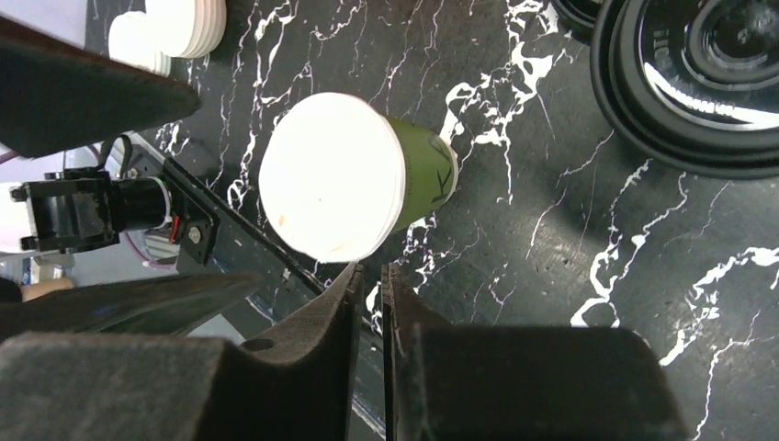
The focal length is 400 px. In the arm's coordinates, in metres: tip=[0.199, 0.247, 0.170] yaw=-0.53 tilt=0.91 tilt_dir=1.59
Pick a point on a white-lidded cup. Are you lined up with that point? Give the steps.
White-lidded cup: pixel (358, 169)
Where the gripper would land if lowered straight down: (502, 224)
Offset right in the picture ≈ -0.035 m
Offset up in the picture ≈ 0.038 m
Picture right, in the arm's axes = (cos(yaw), sin(yaw)) = (cos(-0.53), sin(-0.53)) = (0.863, -0.506)
Picture up, in the arm's axes = (-sin(yaw), cos(yaw)) = (0.506, 0.863)
Move = offset right × picture right + offset up × picture up = -0.035 × (0.863, -0.506) + 0.038 × (0.506, 0.863) = (-0.011, 0.051) m
Target = tip + move = (0.199, 0.247) + (-0.011, 0.051) = (0.188, 0.298) m
Distance to move = √((-0.011)² + 0.051²) = 0.052 m
Lined up (within 0.02 m)? 0.052 ≥ 0.02, so no
